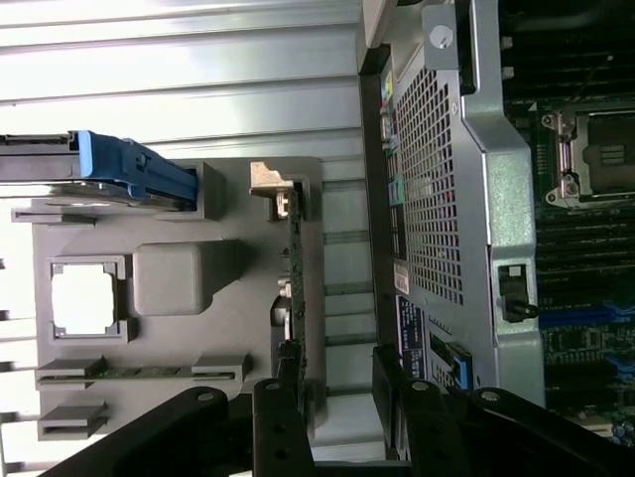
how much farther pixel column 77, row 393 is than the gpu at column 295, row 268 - 2.7 inches
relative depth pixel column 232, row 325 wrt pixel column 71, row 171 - 6.0 inches
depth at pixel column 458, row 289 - 6.4 inches
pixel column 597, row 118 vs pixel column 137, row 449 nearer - Pixel column 137, row 449
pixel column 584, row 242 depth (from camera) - 11.1 inches
